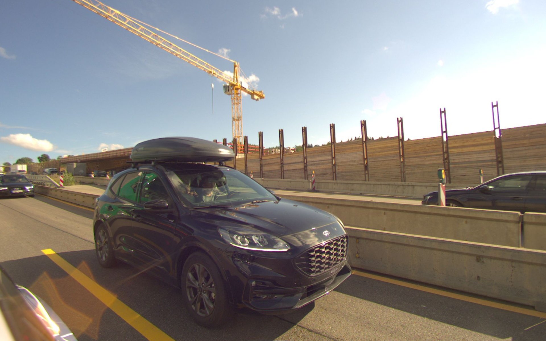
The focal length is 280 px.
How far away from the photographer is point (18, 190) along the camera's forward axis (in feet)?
59.2

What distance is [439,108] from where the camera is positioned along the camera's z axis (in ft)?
70.5

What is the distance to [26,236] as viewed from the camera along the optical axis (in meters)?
7.01

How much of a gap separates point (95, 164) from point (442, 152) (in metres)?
75.7

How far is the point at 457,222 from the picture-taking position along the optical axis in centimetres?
508

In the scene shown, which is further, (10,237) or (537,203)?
(10,237)

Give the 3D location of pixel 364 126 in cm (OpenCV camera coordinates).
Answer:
(852, -378, 2529)

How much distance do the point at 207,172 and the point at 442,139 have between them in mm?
21840

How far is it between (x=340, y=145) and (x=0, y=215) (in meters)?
23.5

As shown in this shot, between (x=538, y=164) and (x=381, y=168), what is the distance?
9.69 metres

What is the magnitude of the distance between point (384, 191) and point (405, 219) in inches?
450

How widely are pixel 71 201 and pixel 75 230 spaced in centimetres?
855

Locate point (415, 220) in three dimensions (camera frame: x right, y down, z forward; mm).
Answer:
(2898, 969, 5591)

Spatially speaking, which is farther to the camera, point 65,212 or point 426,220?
point 65,212

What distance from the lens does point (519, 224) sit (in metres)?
4.42

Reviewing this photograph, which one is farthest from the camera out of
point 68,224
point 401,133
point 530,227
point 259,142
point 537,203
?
point 259,142

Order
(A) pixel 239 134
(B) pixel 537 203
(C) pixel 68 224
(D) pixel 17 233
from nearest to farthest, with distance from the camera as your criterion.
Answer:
(B) pixel 537 203 → (D) pixel 17 233 → (C) pixel 68 224 → (A) pixel 239 134

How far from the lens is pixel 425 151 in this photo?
22.0m

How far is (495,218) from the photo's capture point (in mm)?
4643

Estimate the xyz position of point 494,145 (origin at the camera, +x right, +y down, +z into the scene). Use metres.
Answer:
(15.36, -1.62, 19.30)

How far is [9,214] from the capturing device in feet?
36.2

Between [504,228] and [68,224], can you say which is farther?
[68,224]

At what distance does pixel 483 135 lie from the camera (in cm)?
1973
